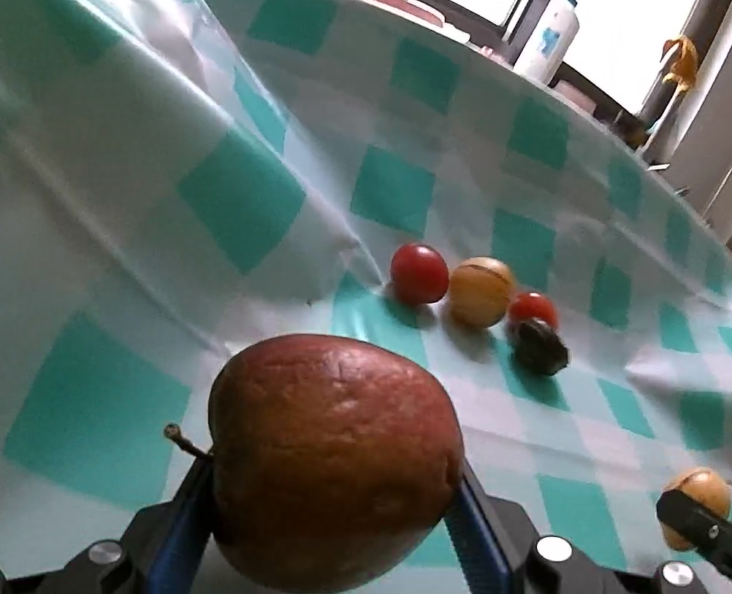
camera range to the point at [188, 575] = 2.8 in
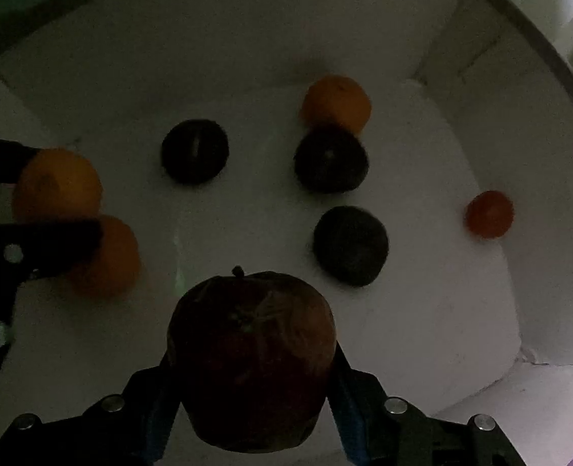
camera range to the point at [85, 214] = 4.3 in
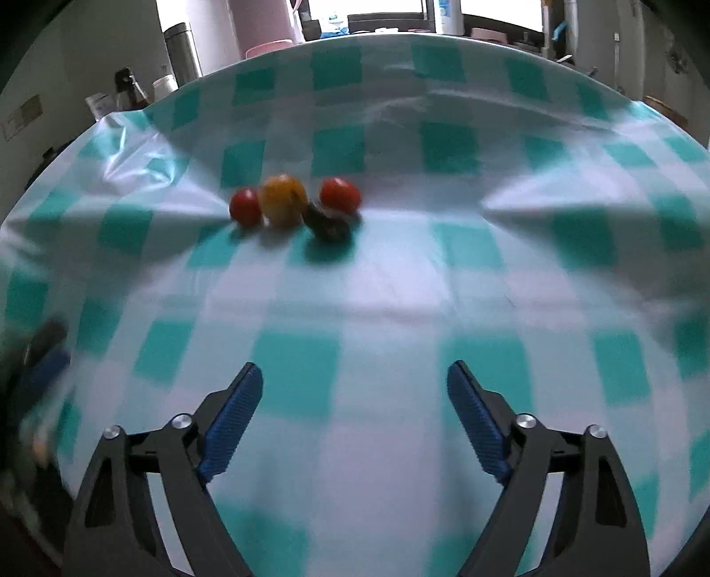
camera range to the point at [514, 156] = 8.7 in
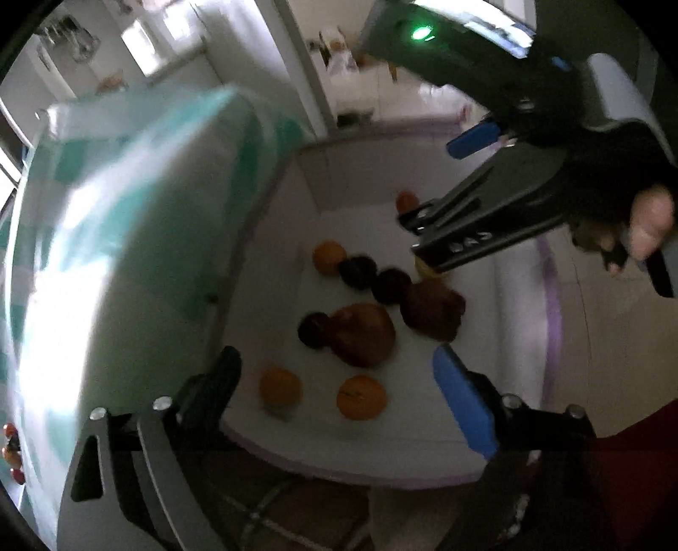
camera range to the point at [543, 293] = 5.9 in
